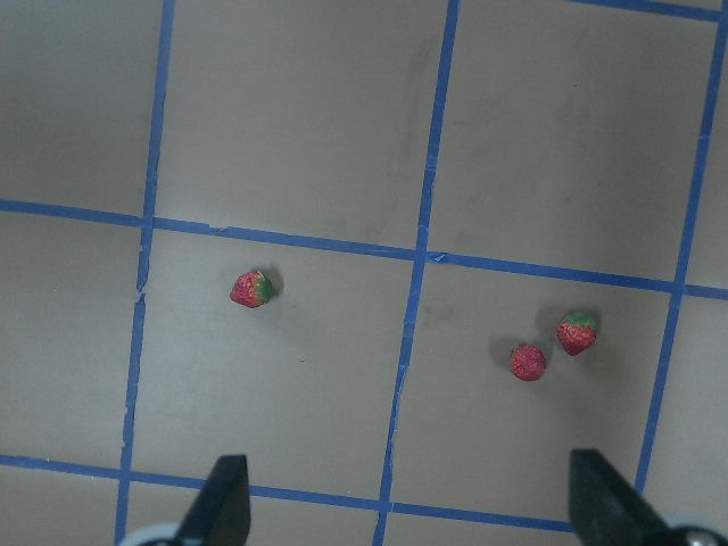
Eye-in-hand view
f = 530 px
Q1. Which way should I slide the crop box to centre the blue tape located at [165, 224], left or right?
A1. left

Q2. After a quarter turn to the right, which edge would the strawberry located at [577, 329] be closer to, the top or bottom?
A2. bottom

Q3. If I tell a helper to swap the strawberry located at [577, 329] with the blue tape, in which direction would they carry the blue tape across the image, right or left?
A3. right

Q4. A scanner reads this picture one horizontal line at a time, beginning with the bottom line. Which of the strawberry located at [577, 329] or the blue tape does it reach first?
A4. the strawberry

